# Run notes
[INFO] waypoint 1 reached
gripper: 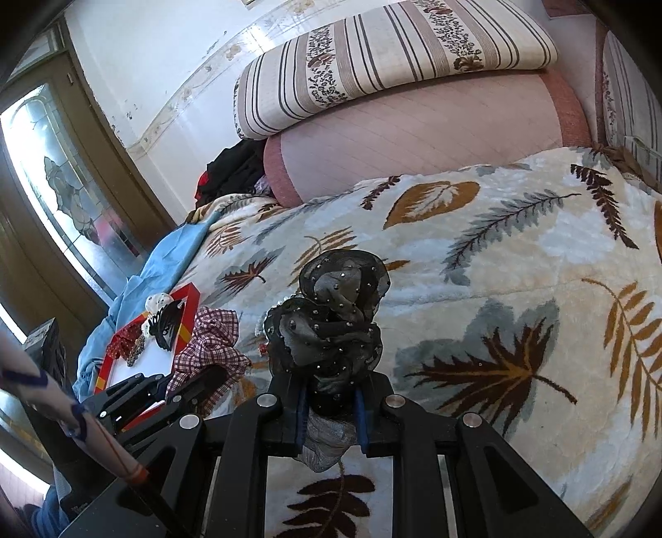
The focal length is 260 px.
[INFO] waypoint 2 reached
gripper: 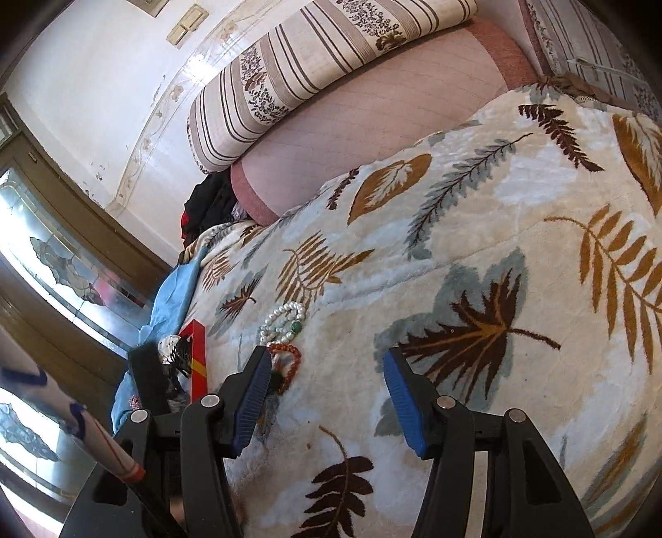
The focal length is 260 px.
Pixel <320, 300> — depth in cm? 28.7
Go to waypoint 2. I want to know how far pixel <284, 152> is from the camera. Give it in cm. 50.8
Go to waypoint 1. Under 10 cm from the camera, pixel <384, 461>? No
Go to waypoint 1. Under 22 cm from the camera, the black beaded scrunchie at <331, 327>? Yes
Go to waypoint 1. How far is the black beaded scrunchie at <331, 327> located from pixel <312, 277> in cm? 2.3
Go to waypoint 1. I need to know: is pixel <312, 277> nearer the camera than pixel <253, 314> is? Yes
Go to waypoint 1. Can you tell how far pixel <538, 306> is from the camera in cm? 15.8
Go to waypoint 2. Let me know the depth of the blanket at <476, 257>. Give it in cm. 19.4
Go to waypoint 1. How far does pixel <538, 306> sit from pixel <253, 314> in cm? 31.6
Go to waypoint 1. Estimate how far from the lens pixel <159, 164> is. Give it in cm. 103.5
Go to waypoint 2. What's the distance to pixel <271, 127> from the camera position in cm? 47.9
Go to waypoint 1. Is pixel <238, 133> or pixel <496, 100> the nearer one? pixel <496, 100>
